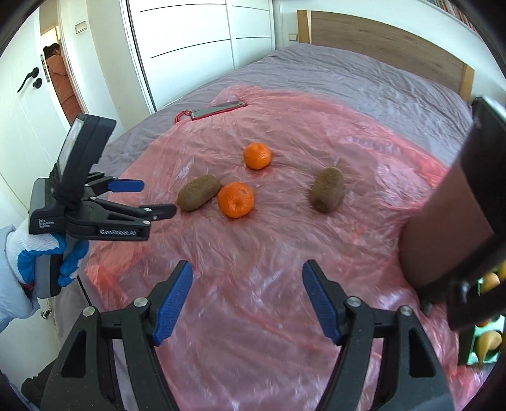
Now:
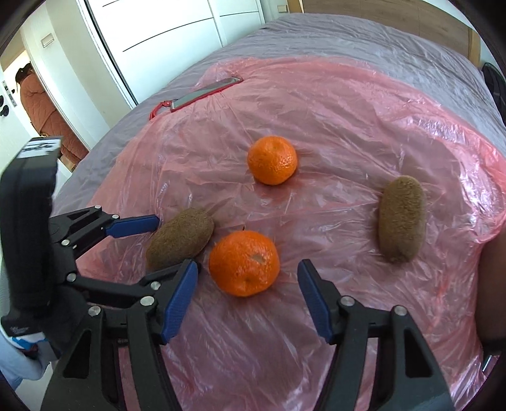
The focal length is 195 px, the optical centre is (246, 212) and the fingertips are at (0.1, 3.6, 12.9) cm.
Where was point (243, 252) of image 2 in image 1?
[236, 189]
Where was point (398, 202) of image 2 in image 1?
[321, 178]
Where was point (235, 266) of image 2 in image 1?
[231, 194]
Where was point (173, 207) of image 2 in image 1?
[195, 175]
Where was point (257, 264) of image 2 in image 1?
[243, 194]
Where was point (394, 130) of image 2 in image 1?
[335, 145]
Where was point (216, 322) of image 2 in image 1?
[216, 228]
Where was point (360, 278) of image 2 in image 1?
[298, 215]
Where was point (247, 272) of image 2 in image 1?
[237, 198]
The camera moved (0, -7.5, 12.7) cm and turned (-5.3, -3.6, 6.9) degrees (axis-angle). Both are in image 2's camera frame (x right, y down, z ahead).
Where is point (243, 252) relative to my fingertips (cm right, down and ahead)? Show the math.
In image 1: (236, 189)
Lens distortion: small
With the camera's turn undone = (236, 189) rotated by (5.3, 3.6, -6.9) degrees = (244, 171)
Disparity in y = 171 − 252 = -81 px
Pixels from centre = 171 − 212 = -41 px
Depth = (focal length × move down − pixels from centre × move ahead) ÷ disparity = (195 × (-7.5) − (-41) × 12.7) ÷ (-81) = (-1462.5 − (-520.7)) ÷ (-81) = -941.8 ÷ (-81) = 11.6 cm
Right of the camera = (x − centre x) × depth ÷ focal length = (243 − 246) × 11.6 ÷ 195 = -0.2 cm
Down from the camera = (y − centre y) × depth ÷ focal length = (252 − 212) × 11.6 ÷ 195 = 2.4 cm
From the fingertips = (right, down, depth) − fingertips = (-0.2, 2.4, 11.6) − (0.1, 3.6, 12.9) = (-0.3, -1.2, -1.3) cm
Between the fingers? maybe
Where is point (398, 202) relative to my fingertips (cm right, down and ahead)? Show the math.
In image 1: (321, 178)
Lens distortion: too large to triangulate
Estimated depth ≈ 11.4 cm
Right of the camera ≈ 11.3 cm
Down from the camera ≈ -0.7 cm
From the fingertips = (right, down, depth) − fingertips = (11.3, -0.7, 11.4) − (0.1, 3.6, 12.9) = (11.2, -4.3, -1.5) cm
Between the fingers? no
